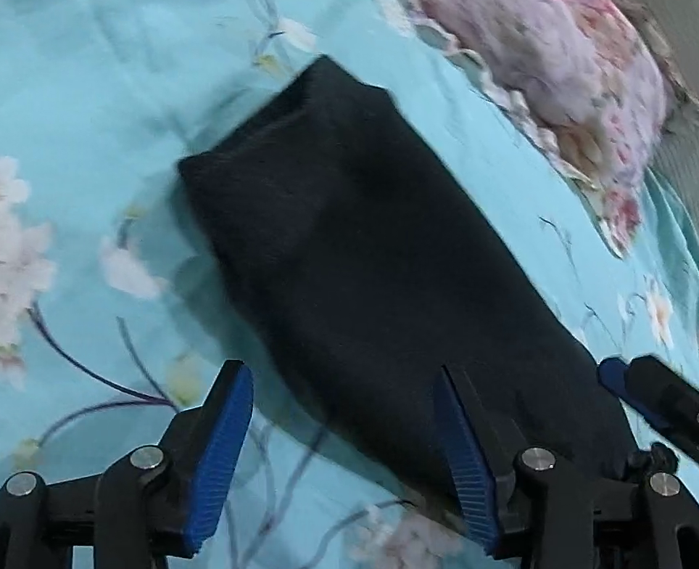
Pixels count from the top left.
Tell me the distance from the viewpoint to the white headboard at (684, 56). Round it. Tell me briefly. I'd say 43 cm.
Depth of the black pants at (381, 270) from the viewer? Round it. Tell me briefly. It's roughly 19 cm from the lens.
Say the depth of the spot at (306, 278). Round it. Tell me briefly. 16 cm or so.
the spot at (304, 128) further than 9 cm from cam yes
